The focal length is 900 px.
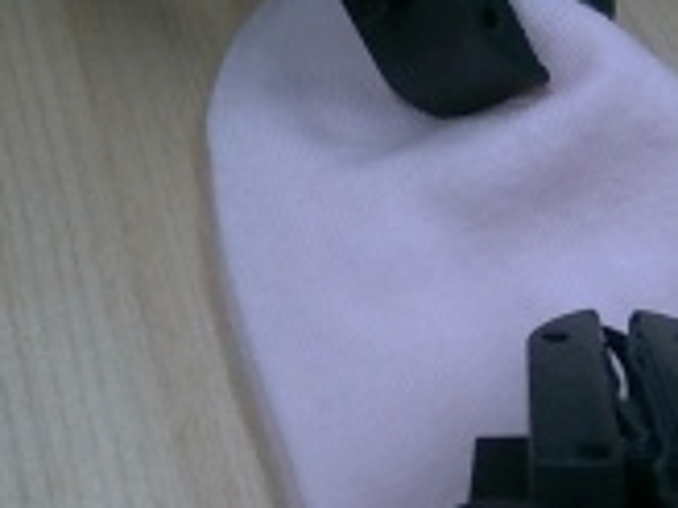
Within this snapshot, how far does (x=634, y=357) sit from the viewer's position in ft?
0.269

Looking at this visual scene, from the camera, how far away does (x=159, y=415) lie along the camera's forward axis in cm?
12.0

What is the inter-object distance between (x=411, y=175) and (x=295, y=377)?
0.030m

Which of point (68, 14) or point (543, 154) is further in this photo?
point (68, 14)

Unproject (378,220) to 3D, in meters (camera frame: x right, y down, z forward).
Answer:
(0.005, -0.004, 0.116)

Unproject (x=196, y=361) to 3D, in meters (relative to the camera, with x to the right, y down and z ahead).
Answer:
(-0.018, 0.014, 0.124)

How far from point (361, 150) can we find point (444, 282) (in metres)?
0.024

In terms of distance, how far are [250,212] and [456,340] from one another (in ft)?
0.111

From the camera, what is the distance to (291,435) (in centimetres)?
10.6

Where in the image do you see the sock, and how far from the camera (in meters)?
(465, 220), 0.113 meters

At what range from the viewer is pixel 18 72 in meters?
0.158

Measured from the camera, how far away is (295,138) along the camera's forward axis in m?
0.129

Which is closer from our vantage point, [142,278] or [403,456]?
[403,456]

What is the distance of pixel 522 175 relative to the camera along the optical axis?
111 mm

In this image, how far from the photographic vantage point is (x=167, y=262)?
0.133m

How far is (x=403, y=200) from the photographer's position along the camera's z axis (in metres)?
0.116

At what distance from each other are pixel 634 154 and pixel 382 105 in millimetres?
37

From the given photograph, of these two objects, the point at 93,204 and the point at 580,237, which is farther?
the point at 93,204
